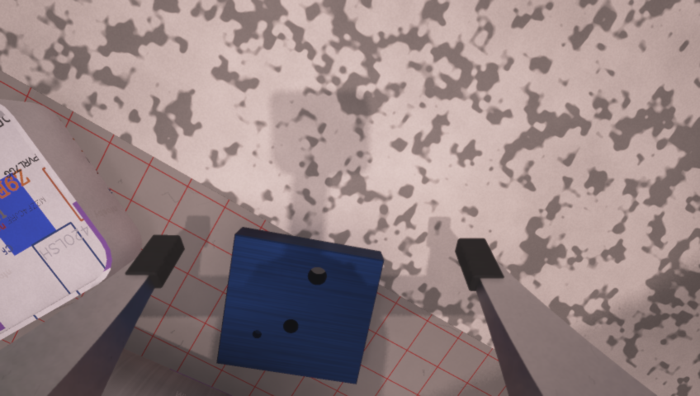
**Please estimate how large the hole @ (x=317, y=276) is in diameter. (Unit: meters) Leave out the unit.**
0.008

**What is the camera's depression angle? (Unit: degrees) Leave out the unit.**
80

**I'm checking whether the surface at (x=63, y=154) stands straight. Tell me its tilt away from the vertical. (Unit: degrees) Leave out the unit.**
0

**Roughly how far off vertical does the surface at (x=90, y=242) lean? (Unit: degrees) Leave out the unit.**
90

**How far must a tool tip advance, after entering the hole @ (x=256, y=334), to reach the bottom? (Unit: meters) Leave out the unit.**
0.003

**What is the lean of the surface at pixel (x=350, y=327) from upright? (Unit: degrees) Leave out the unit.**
90

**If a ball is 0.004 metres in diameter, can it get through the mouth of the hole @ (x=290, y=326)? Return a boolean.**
True

